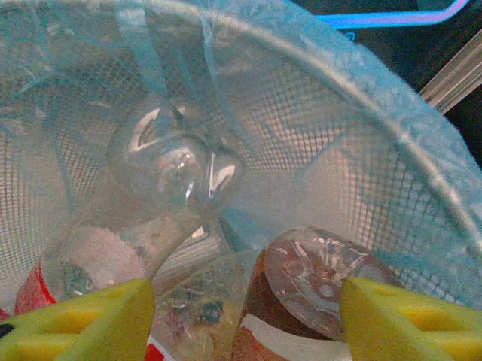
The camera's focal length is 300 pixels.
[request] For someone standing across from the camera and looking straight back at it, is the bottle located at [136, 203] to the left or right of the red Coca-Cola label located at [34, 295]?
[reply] left
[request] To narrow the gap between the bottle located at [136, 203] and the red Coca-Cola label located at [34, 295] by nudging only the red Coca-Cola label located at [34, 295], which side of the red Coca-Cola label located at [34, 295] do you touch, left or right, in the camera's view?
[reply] left
